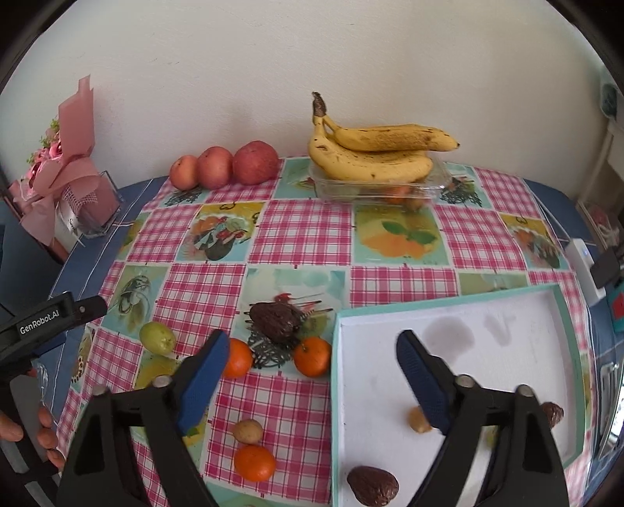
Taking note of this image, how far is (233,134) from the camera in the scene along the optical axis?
39.2cm

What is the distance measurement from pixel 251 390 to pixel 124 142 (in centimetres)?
61.8

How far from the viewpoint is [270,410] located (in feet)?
0.620

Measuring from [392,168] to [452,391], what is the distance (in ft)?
0.867

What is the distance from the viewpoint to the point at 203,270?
0.287 metres

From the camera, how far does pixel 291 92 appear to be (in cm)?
32.1

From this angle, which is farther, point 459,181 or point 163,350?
point 459,181

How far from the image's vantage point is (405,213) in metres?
0.299

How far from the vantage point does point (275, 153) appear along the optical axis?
363 millimetres

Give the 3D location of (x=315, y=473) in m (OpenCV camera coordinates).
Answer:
(0.004, 0.178, 0.151)

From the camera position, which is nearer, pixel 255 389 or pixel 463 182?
pixel 255 389

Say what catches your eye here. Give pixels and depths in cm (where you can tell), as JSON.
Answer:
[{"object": "dark brown fruit", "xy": [275, 322], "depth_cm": 20.6}, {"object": "checked tablecloth", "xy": [300, 234], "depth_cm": 29.5}, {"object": "white tray", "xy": [468, 324], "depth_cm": 20.4}, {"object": "clear plastic container", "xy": [441, 183]}]

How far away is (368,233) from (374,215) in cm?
3.6

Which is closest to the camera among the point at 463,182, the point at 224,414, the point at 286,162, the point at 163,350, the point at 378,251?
the point at 224,414

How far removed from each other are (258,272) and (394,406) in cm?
20.2

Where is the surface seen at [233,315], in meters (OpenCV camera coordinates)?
(-0.085, 0.052, 0.249)

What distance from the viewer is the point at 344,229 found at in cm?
29.3

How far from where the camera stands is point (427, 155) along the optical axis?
0.279 metres
